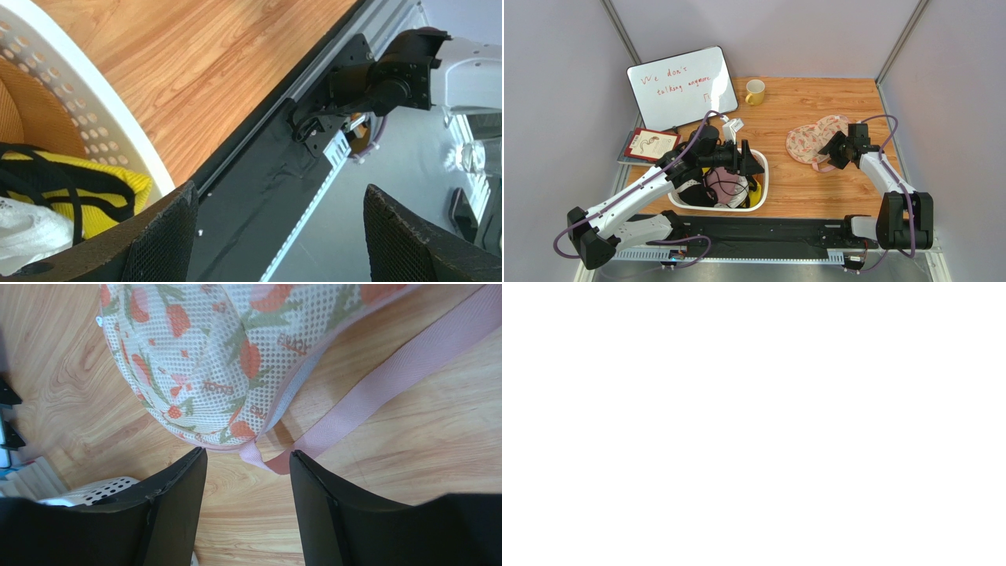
Give the lateral move that would center the gripper on the yellow garment at (14, 180).
A: right 13.4 cm
B: left 13.4 cm
B
What's the z-distance of the yellow garment at (14, 180) from the camera?
A: 84.4 cm
B: 41.6 cm
C: 10.1 cm
D: 20.5 cm
D
